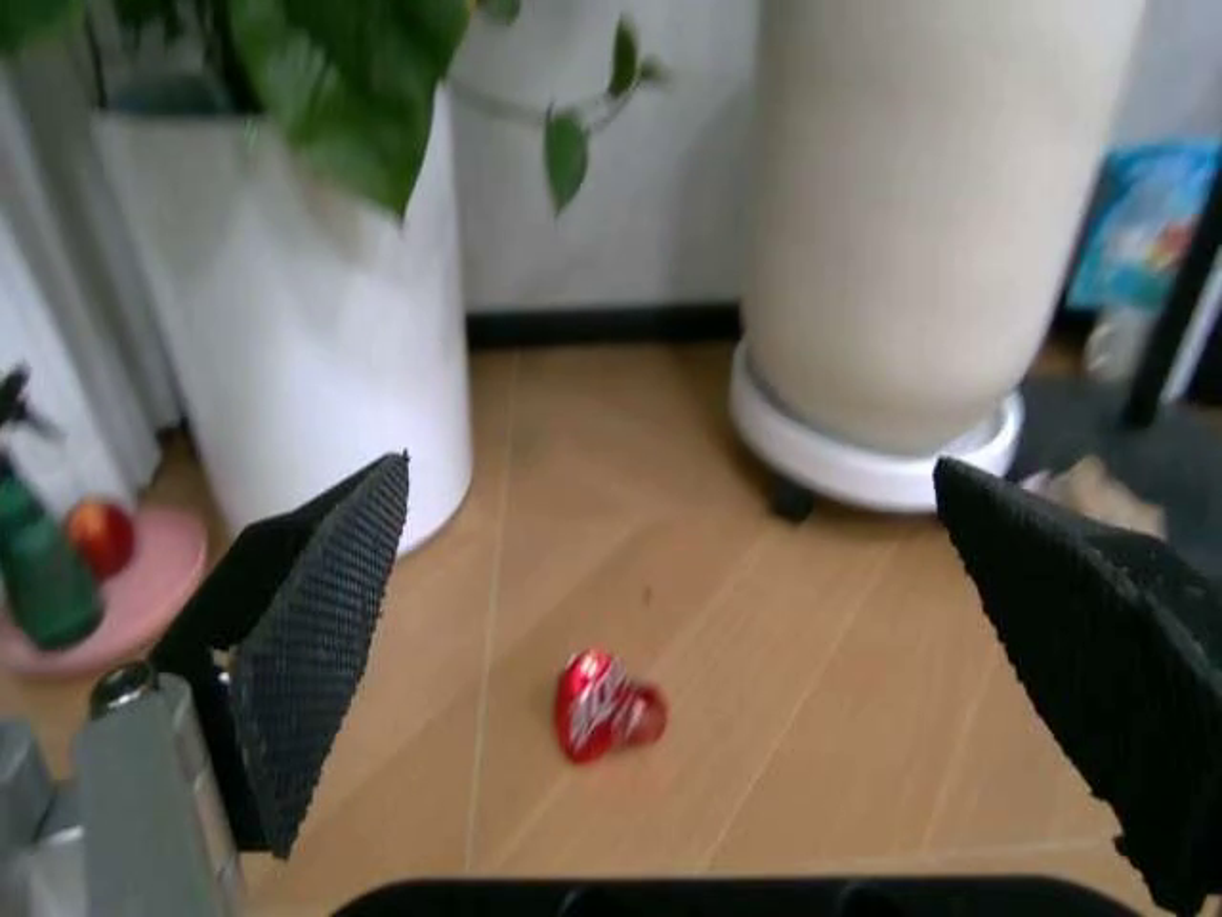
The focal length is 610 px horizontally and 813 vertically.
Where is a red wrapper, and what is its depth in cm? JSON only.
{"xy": [608, 711], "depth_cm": 59.8}
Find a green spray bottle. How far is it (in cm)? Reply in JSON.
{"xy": [48, 581], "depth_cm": 66.1}
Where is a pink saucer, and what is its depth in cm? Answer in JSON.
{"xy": [163, 574], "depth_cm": 75.5}
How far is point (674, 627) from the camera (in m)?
0.725
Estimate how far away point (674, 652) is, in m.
0.702
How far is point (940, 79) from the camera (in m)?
0.578
